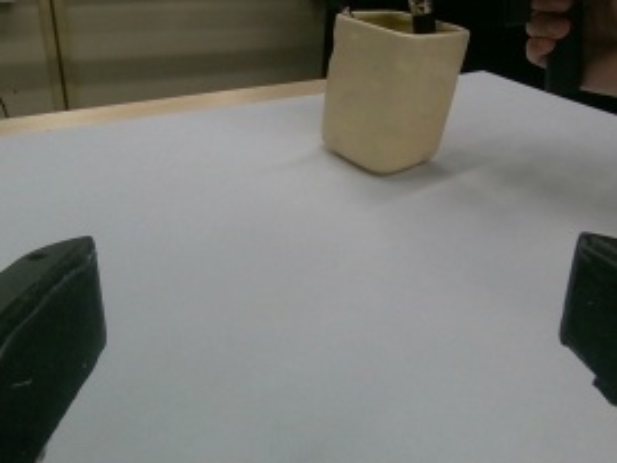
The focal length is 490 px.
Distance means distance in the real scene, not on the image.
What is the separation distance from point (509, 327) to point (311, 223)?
13.2cm

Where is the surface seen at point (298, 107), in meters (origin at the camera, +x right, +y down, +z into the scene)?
(-0.011, -0.127, 0.503)

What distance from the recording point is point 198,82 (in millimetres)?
1660

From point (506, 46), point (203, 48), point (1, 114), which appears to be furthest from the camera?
point (203, 48)

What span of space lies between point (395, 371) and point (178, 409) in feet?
0.319

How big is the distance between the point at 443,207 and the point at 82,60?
53.83 inches

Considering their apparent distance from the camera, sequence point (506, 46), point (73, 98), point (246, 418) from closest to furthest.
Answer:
point (246, 418) → point (506, 46) → point (73, 98)

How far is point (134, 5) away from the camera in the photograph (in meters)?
1.411

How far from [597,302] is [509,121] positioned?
0.503m

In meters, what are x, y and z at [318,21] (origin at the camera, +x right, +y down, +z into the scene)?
(0.036, -0.788, 1.836)

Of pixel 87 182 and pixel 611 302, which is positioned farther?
pixel 87 182

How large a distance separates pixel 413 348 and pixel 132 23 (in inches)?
58.45

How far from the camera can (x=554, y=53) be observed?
0.370 metres

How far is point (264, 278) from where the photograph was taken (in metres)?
0.270

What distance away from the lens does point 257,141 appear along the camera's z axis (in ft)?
1.389

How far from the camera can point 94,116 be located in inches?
18.42

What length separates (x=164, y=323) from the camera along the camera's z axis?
0.764 ft

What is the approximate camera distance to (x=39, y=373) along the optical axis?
68mm

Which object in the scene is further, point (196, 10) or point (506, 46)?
point (196, 10)

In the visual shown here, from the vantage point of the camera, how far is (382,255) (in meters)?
0.302

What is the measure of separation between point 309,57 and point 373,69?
1640 mm

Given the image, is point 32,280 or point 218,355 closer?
point 32,280

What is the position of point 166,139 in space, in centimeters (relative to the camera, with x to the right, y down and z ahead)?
(-11.9, -7.7, 40.5)
